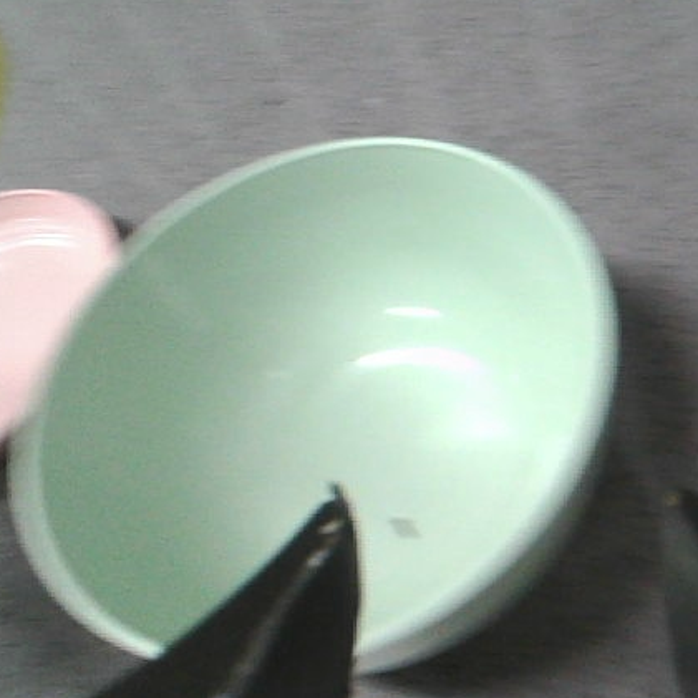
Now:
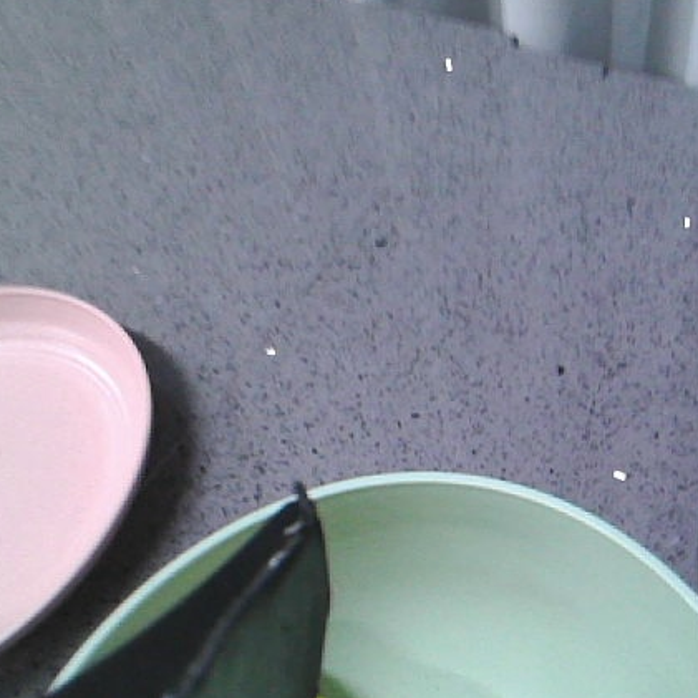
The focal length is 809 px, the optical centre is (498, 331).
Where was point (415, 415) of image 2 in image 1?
hidden
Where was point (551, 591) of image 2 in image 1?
[411, 228]
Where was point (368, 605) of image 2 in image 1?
[288, 286]
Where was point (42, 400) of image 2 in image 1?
[22, 273]
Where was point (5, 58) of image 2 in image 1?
out of view
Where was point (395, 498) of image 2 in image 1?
[276, 181]
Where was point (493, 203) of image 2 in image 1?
[359, 51]
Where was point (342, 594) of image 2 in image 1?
[264, 279]
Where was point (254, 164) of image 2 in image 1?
[157, 79]
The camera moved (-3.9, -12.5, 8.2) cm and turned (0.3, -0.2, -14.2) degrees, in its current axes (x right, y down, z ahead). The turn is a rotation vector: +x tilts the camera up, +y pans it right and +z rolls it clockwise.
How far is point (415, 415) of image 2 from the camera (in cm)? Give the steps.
Match in image 1: hidden, so can't triangulate
Depth by eye ≈ 36.2 cm
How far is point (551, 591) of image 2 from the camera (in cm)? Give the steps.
Match in image 1: (411, 228)
Lens distortion: small
Corrected for the turn = (411, 228) rotated by (-0.3, 0.2, 14.2) degrees = (441, 214)
Shift in y = 214 − 591 = -377 px
Pixels from centre = 214 − 331 = -117 px
Depth = (focal length × move down − pixels from centre × move ahead) ÷ shift = (809 × (-12.5) − (-117) × 8.2) ÷ (-377) = (-10112.5 − (-959.4)) ÷ (-377) = -9153.1 ÷ (-377) = 24.3 cm
